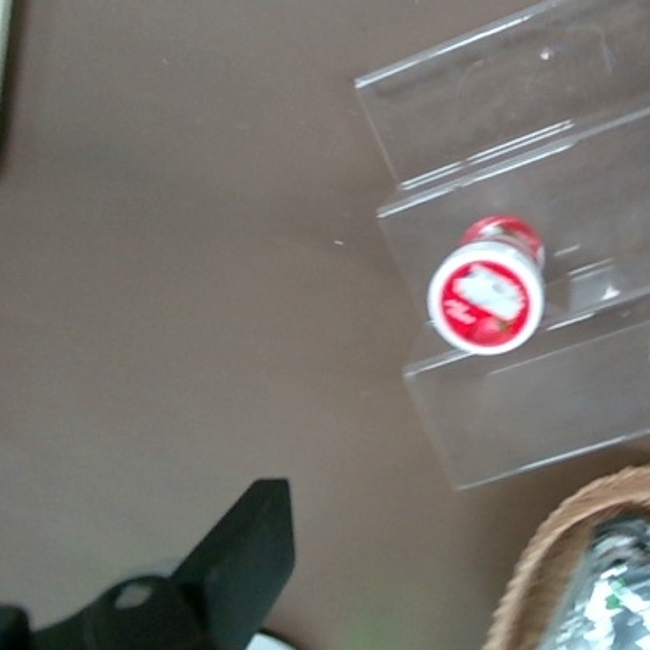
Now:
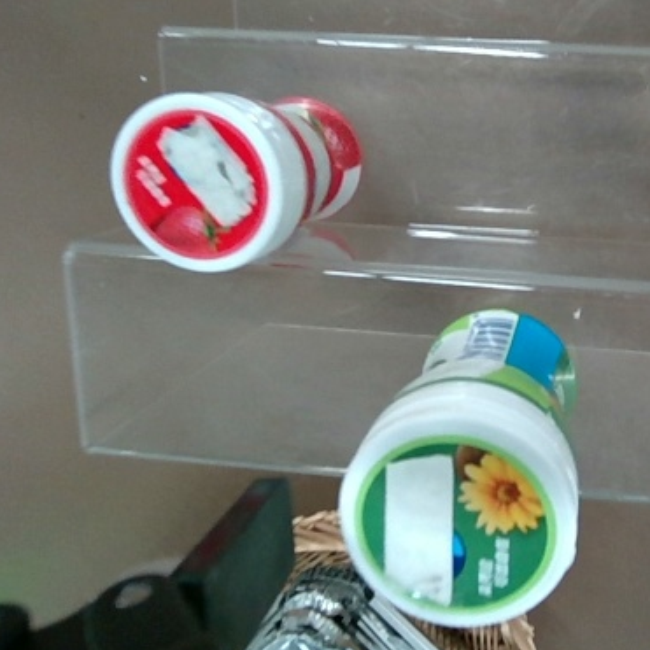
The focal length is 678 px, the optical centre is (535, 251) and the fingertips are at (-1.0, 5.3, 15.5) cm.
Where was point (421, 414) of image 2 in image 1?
out of view
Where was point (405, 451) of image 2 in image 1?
out of view
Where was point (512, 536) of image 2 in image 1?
out of view
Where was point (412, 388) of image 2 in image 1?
out of view
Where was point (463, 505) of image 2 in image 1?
out of view
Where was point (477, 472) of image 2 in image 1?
out of view
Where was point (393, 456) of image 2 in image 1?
out of view
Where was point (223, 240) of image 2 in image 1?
[513, 328]
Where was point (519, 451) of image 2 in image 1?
out of view
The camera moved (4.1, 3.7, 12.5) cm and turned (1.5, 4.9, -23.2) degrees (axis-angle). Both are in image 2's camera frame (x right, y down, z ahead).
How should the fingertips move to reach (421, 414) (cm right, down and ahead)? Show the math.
In image 1: out of view, so can't triangulate
Estimated depth ≈ 15.1 cm
Right of the camera = (x − centre x) × depth ÷ focal length = (421 − 535) × 15.1 ÷ 678 = -2.5 cm
Down from the camera = (y − centre y) × depth ÷ focal length = (414 − 251) × 15.1 ÷ 678 = 3.6 cm
Offset = (right, down, depth) − fingertips = (-2.5, 3.6, 15.1) − (-1.0, 5.3, 15.5) = (-1.5, -1.7, -0.4) cm
Between the fingers? maybe
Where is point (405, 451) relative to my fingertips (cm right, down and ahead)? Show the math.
In image 1: out of view, so can't triangulate
Estimated depth ≈ 14.8 cm
Right of the camera = (x − centre x) × depth ÷ focal length = (405 − 535) × 14.8 ÷ 678 = -2.8 cm
Down from the camera = (y − centre y) × depth ÷ focal length = (451 − 251) × 14.8 ÷ 678 = 4.4 cm
Offset = (right, down, depth) − fingertips = (-2.8, 4.4, 14.8) − (-1.0, 5.3, 15.5) = (-1.8, -0.9, -0.7) cm
Between the fingers? maybe
